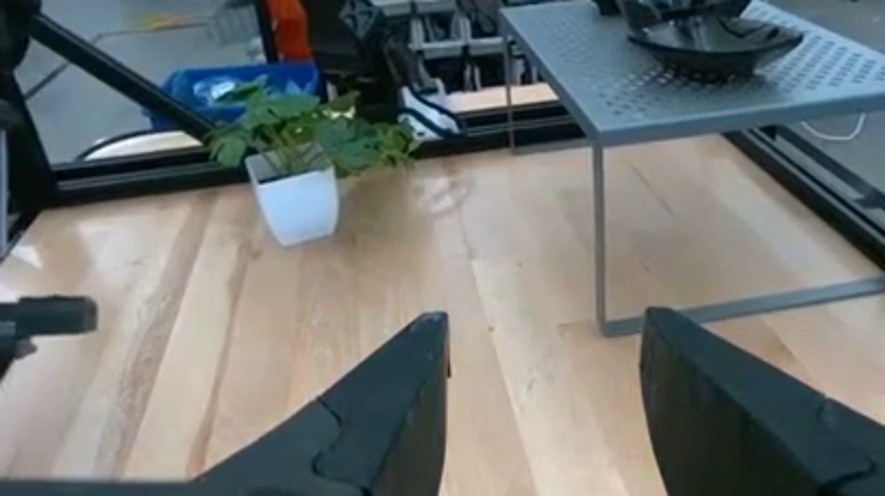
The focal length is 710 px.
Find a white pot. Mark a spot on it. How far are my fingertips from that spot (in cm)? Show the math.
Where the fingertips would meet: at (540, 338), depth ≈ 10.9 cm
White pot: at (301, 205), depth ≈ 60.2 cm
Forward = object depth − fingertip depth = 60.2 − 10.9 = 49.3 cm
Right of the fingertips ≈ -15.6 cm
Down from the fingertips ≈ -2.9 cm
Distance = √(forward² + right² + down²) = √(49.3² + (-15.6)² + (-2.9)²) = 51.8 cm
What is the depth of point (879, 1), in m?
3.849
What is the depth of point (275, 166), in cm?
60.2
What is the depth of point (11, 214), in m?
0.696
